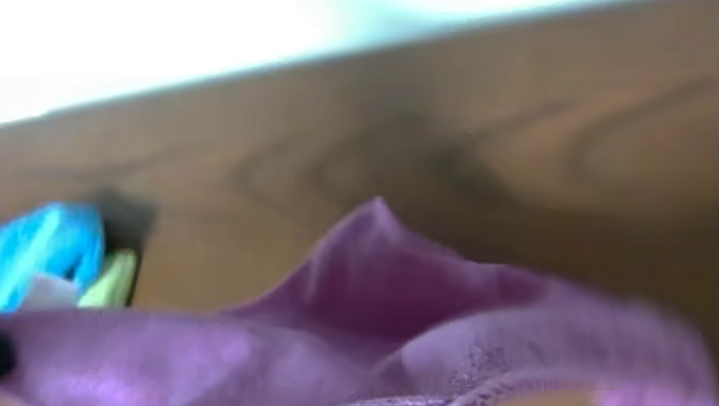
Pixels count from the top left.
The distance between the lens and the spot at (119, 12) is 57.5 centimetres.
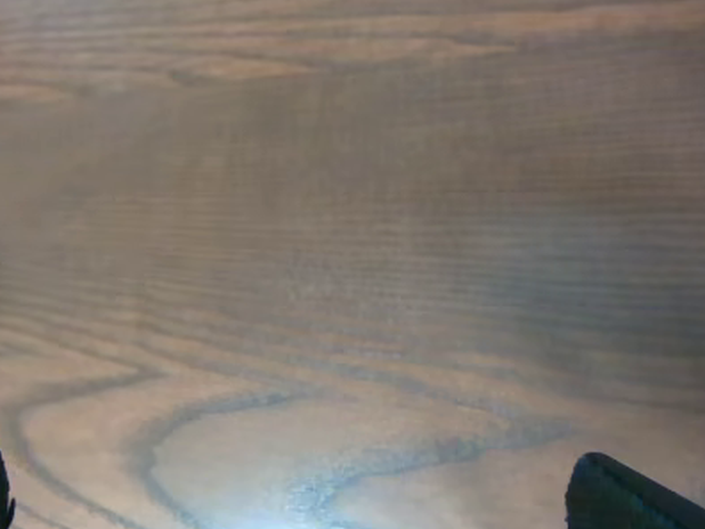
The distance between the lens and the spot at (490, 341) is 25.3 centimetres.
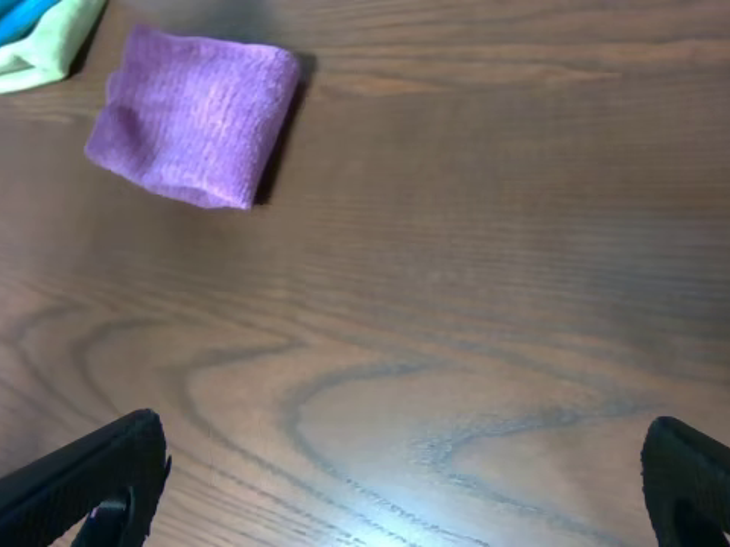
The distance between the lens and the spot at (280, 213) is 35.3 centimetres.
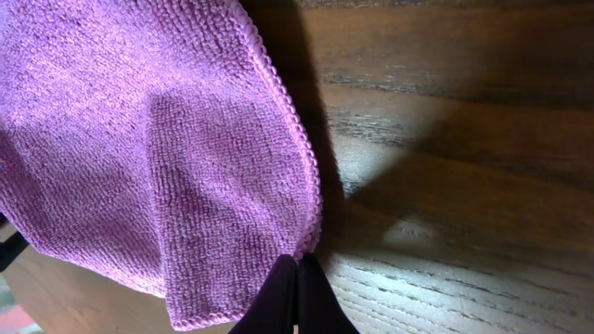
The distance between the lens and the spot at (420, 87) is 6.8 centimetres.
